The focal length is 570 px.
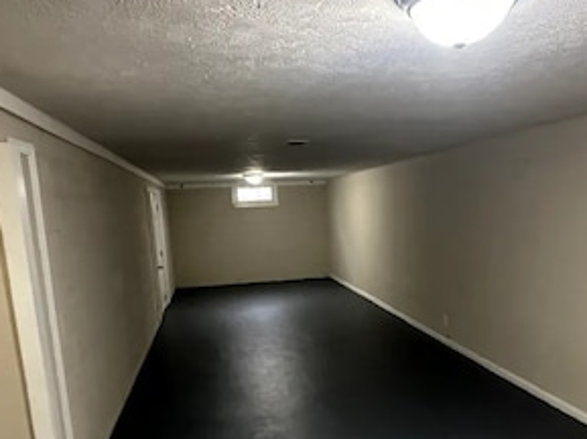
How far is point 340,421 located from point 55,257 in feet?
6.99

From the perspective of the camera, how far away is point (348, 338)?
6.23 m

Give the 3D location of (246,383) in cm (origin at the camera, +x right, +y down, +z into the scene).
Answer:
(-40, 145, 487)

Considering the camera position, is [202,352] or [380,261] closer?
[202,352]

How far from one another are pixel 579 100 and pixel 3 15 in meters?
2.70

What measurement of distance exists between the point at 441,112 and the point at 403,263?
394cm

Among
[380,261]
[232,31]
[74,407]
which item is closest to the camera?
[232,31]

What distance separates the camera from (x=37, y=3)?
4.90 ft

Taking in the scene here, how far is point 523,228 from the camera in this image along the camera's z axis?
4.36 meters

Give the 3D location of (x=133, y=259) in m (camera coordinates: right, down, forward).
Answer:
(-1.56, 0.43, 5.72)

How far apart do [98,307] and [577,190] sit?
3.27 m

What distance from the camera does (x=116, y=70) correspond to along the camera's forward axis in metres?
2.16

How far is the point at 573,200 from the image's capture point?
148 inches

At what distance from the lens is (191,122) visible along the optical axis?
3503 mm

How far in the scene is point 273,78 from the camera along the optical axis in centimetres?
235

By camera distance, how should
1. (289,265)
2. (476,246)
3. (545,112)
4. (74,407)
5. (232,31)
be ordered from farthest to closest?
(289,265) > (476,246) > (545,112) > (74,407) > (232,31)

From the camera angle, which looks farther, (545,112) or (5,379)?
(545,112)

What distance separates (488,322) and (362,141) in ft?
6.35

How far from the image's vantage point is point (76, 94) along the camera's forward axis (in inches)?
102

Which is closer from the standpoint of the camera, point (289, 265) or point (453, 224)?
point (453, 224)

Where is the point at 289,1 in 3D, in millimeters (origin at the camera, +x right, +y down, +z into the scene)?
(-3, -519, 1508)

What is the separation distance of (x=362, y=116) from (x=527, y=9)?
185cm

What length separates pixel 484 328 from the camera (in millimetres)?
5005
